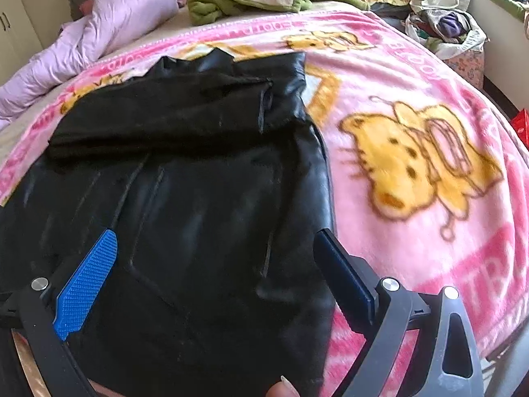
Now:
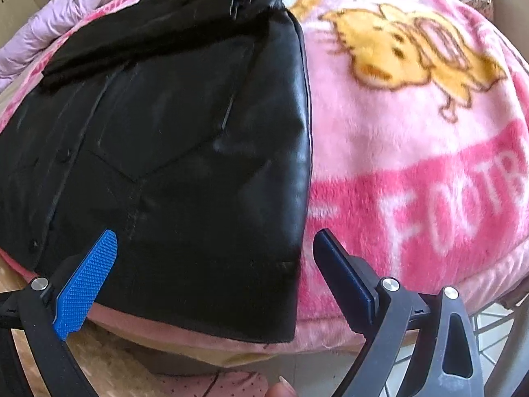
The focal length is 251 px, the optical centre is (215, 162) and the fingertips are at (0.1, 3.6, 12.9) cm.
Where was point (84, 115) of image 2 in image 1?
[107, 218]
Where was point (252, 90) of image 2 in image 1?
[287, 233]
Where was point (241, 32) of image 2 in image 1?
[265, 141]
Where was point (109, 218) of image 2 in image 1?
[155, 340]
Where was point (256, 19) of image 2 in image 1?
[281, 129]
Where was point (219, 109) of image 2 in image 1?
[257, 251]
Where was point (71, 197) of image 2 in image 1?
[107, 310]
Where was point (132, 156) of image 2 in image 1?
[172, 286]
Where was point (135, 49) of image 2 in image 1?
[154, 143]
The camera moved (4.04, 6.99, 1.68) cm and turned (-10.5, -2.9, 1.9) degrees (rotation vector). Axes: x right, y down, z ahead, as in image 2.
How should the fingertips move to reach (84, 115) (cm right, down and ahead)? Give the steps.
Same point in image 1: (107, 218)
Lens distortion: too large to triangulate
Depth by eye ≈ 24.4 cm
Right of the camera ≈ -14.3 cm
Down from the camera ≈ -5.2 cm
Offset = (right, down, depth) − fingertips = (-14.3, -5.2, 24.4) − (0.1, 3.6, 12.9) = (-14.4, -8.8, 11.5) cm
Would the fingertips close on that exact spot? no
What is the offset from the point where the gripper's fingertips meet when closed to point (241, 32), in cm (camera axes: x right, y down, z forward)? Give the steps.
Same point in image 1: (265, 141)
Lens distortion: too large to triangulate
Depth by eye ≈ 24.8 cm
Right of the camera ≈ 3.0 cm
Down from the camera ≈ -14.3 cm
Offset = (right, down, depth) − fingertips = (3.0, -14.3, 24.8) − (0.1, 3.6, 12.9) = (2.9, -17.9, 11.9) cm
Would the fingertips close on that exact spot? no
